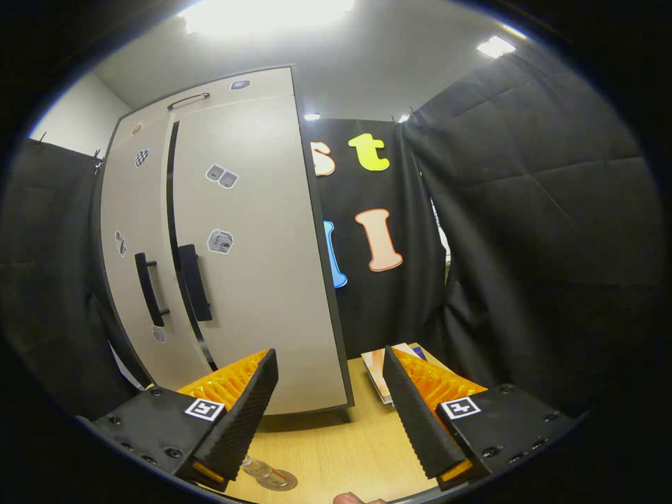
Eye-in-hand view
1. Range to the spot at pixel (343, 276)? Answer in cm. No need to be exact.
85
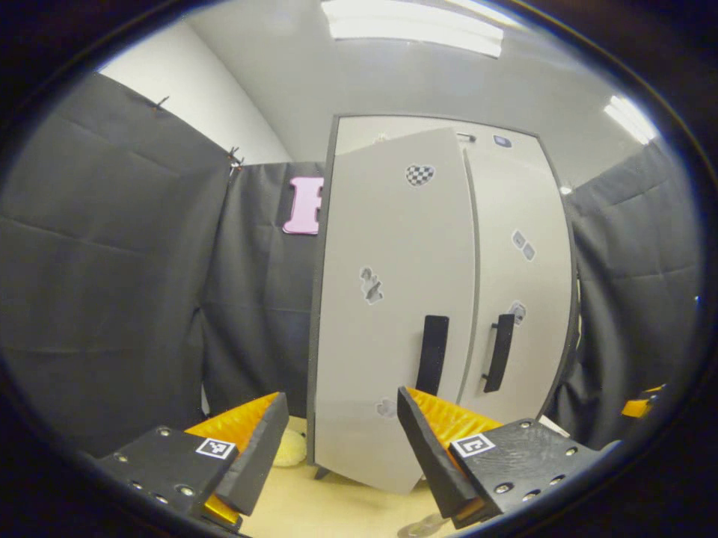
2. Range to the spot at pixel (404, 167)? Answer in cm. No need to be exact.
43
